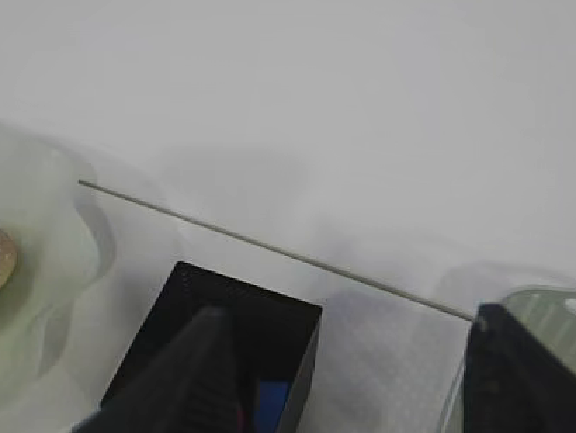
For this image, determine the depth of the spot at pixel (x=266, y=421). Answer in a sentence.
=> The distance from the camera to the spot at pixel (x=266, y=421) is 37cm.
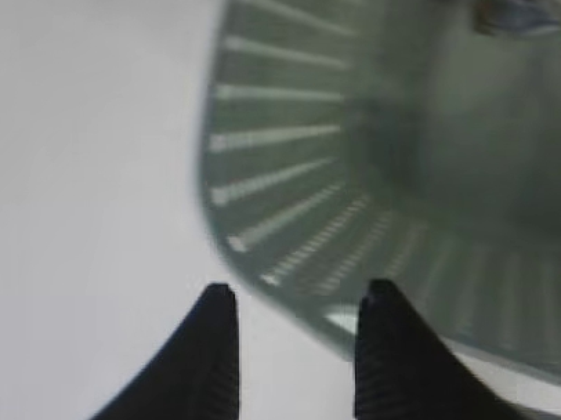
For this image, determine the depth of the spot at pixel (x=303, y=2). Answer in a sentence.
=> The distance from the camera to the spot at pixel (x=303, y=2) is 17cm.
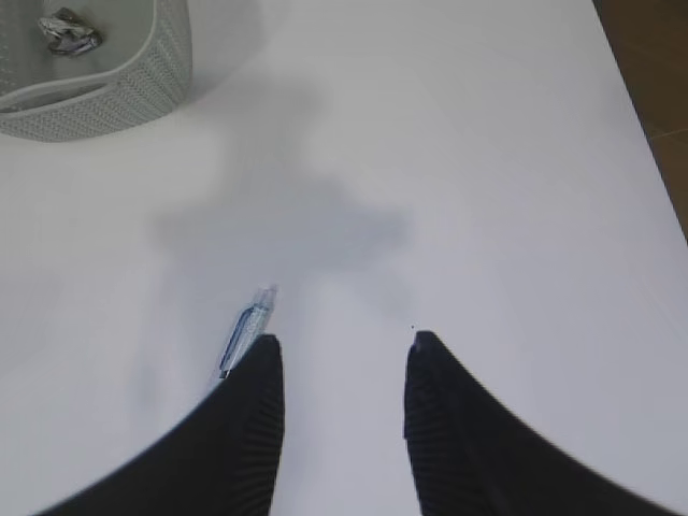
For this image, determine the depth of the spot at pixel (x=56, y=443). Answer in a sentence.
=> The distance from the camera to the spot at pixel (x=56, y=443) is 35cm.
